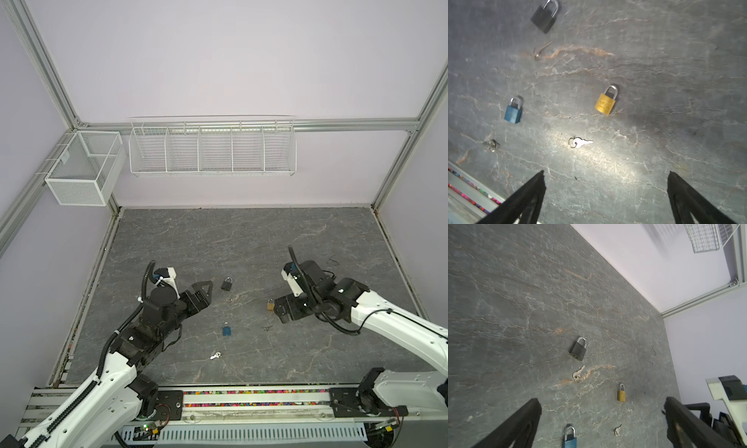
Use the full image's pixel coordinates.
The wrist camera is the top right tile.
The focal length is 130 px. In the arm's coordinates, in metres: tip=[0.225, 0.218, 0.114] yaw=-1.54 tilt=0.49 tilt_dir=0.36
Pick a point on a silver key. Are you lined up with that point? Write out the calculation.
Silver key: at (580, 143)
Spot straight below the gripper: (615, 141)
Error right in the image ≈ -0.058 m
Error up in the image ≈ -0.004 m
Image right, in the arm's axes = (cos(yaw), sin(yaw)) = (cos(-1.54), sin(-1.54)) = (0.031, -1.000)
Image up, in the arm's axes = (-sin(yaw), cos(yaw)) = (1.000, 0.031)
Move = error right × image right + error up × image up = -0.058 × (0.031, -1.000) + (-0.004) × (1.000, 0.031) = (-0.006, 0.058) m
Goal = tip + move = (0.225, 0.218) + (-0.006, 0.058) = (0.219, 0.276) m
Distance to move = √((-0.006)² + 0.058²) = 0.058 m
Lined up (within 0.02 m)? 0.058 ≥ 0.02, so no
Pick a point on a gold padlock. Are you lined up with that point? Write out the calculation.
Gold padlock: at (605, 102)
Spot straight below the gripper: (615, 141)
Error right in the image ≈ -0.014 m
Error up in the image ≈ 0.057 m
Image right, in the arm's axes = (cos(yaw), sin(yaw)) = (cos(-1.54), sin(-1.54)) = (0.031, -1.000)
Image up, in the arm's axes = (-sin(yaw), cos(yaw)) = (1.000, 0.031)
Move = error right × image right + error up × image up = -0.014 × (0.031, -1.000) + 0.057 × (1.000, 0.031) = (0.057, 0.016) m
Goal = tip + move = (0.225, 0.218) + (0.057, 0.016) = (0.282, 0.234) m
Distance to move = √(0.057² + 0.016²) = 0.059 m
Lined up (within 0.02 m)? 0.059 ≥ 0.02, so no
